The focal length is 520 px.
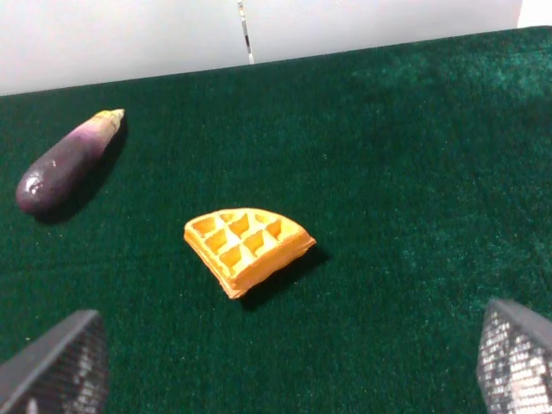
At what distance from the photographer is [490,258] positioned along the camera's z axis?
0.438m

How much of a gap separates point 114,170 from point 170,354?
0.765ft

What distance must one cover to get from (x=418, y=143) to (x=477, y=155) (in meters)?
0.057

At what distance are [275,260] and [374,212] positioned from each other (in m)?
0.112

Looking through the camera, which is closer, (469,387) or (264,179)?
(469,387)

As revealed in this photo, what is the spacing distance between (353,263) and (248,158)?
172 millimetres

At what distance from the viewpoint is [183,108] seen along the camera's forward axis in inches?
24.47

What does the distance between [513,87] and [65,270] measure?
1.627 ft

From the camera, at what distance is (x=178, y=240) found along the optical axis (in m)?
0.492

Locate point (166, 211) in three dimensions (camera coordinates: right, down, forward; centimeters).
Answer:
(-10.9, 0.4, 51.8)

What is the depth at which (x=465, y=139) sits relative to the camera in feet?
1.747

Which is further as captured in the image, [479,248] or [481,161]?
[481,161]

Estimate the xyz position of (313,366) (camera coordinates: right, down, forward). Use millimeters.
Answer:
(27, 119, 395)

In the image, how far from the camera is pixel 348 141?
0.552 meters

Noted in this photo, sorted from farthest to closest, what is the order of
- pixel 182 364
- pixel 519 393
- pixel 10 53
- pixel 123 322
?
pixel 10 53, pixel 123 322, pixel 182 364, pixel 519 393

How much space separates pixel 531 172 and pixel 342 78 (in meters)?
0.237

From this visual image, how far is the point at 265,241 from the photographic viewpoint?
1.432 feet

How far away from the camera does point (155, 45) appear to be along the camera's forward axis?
74.0 centimetres

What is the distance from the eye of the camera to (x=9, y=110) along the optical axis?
658mm

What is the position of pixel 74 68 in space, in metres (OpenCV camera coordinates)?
(-0.290, -0.198, 0.756)

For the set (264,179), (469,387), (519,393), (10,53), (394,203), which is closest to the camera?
(519,393)

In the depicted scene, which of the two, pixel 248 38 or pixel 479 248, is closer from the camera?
pixel 479 248

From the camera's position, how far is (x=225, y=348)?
1.358 feet
